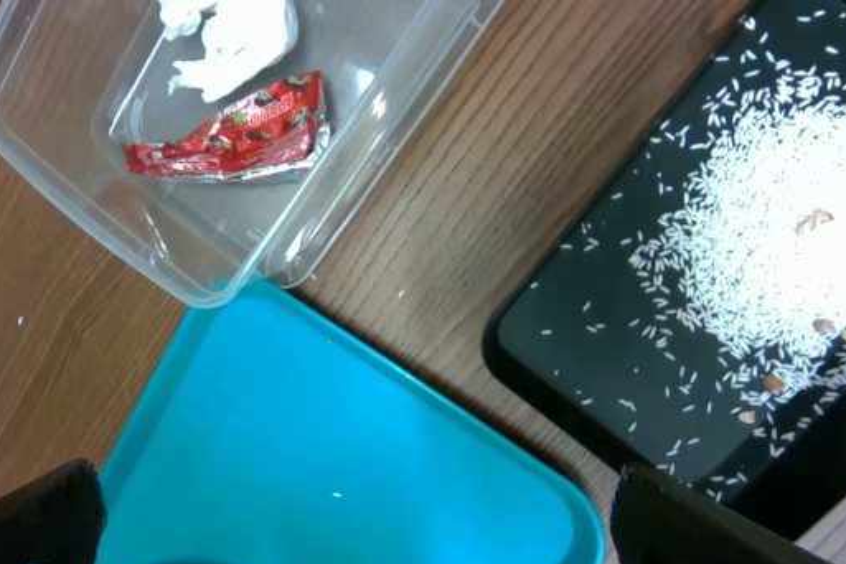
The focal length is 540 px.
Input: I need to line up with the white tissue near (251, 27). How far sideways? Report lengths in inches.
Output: 2.4 inches to the left.
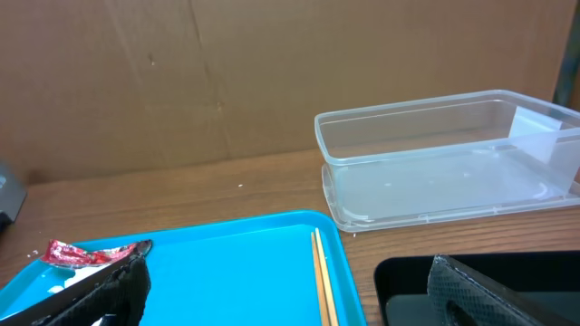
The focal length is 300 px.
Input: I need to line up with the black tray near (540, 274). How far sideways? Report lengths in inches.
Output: 8.7 inches to the right.
